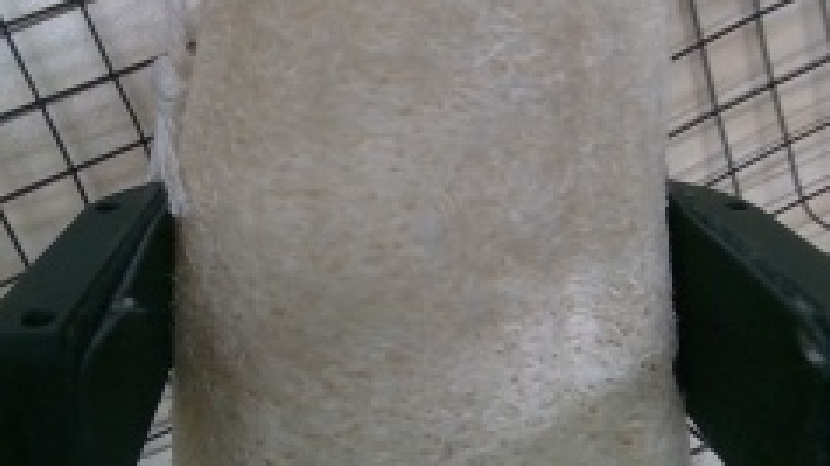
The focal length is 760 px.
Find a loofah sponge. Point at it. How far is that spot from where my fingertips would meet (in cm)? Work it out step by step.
Where the fingertips would meet: pixel (404, 236), depth ≈ 11.4 cm
Loofah sponge: pixel (436, 457), depth ≈ 7.6 cm
Ahead = object depth - fingertip depth = 7.6 - 11.4 = -3.8 cm
Right of the fingertips ≈ 0.0 cm
Down from the fingertips ≈ 2.0 cm
Distance = sqrt(ahead^2 + right^2 + down^2) = sqrt((-3.8)^2 + 0.0^2 + 2.0^2) = 4.3 cm
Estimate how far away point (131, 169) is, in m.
0.130
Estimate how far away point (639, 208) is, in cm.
8.3
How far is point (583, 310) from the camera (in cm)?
7.9
